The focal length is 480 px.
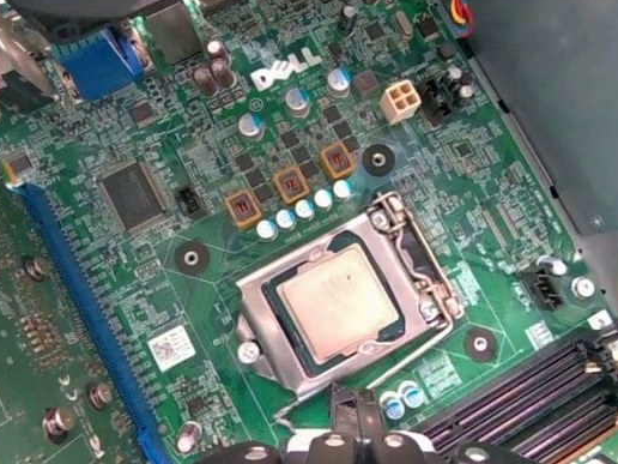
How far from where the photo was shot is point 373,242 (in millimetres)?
165

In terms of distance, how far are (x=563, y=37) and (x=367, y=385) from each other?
0.13m

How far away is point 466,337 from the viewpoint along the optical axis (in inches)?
6.59

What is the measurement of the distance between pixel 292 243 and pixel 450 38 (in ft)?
0.33

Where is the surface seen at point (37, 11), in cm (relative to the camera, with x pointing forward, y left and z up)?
(10.5, 6.0, 4.9)

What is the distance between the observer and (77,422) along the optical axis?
0.404ft

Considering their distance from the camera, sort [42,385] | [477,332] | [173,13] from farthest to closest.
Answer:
[477,332]
[173,13]
[42,385]

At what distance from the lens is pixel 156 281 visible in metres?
0.17

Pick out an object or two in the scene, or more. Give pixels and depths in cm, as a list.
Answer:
- cpu (338,301): 16.1 cm
- green motherboard (125,323): 16.5 cm
- socket (259,323): 16.2 cm

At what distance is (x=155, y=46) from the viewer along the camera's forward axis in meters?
0.17

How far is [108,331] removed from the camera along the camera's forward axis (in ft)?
0.53

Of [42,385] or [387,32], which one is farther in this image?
[387,32]

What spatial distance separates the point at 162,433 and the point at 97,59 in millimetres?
124

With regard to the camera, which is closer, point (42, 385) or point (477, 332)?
point (42, 385)

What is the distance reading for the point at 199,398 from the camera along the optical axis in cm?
16.2

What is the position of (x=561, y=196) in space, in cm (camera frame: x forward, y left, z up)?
(18.1, -9.9, 1.4)

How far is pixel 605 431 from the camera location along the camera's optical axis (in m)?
0.15

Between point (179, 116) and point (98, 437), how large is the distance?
10.6cm
